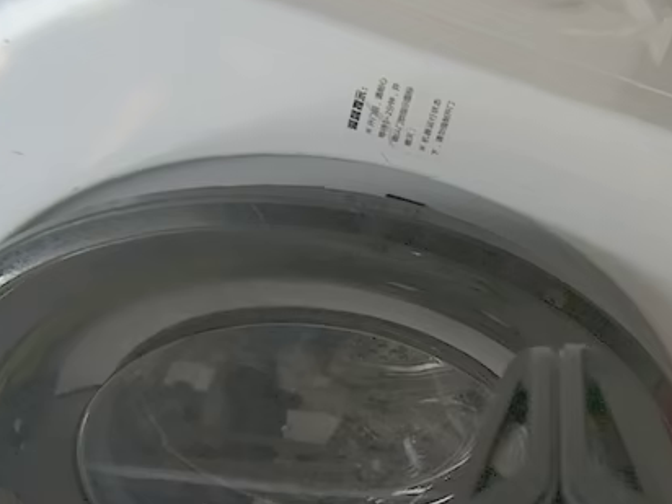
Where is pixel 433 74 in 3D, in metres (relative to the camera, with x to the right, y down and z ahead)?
(0.043, -0.078, 0.349)

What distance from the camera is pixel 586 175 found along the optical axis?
359 mm

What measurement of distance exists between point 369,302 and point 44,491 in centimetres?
25.4

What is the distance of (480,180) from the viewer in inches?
14.58

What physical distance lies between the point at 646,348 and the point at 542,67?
0.143m

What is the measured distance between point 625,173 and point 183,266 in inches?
8.17

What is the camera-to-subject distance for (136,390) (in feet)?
1.596

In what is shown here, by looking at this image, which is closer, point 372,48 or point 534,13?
point 372,48

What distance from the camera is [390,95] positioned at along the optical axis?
0.357 meters

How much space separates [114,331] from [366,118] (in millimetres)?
177

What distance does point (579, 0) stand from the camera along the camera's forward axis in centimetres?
46.6

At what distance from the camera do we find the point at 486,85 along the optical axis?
34.6 cm

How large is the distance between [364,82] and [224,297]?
13.0 centimetres

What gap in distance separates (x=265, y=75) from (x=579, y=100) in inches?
5.51

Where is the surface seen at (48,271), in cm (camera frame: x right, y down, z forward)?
(-12.4, 0.9, 39.4)

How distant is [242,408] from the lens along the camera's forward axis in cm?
51.0

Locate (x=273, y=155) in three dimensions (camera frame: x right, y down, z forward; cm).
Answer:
(-2.7, -4.4, 38.5)

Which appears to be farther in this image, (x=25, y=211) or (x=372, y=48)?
(x=25, y=211)

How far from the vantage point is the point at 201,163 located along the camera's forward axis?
1.281 ft

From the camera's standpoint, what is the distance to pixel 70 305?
0.415m
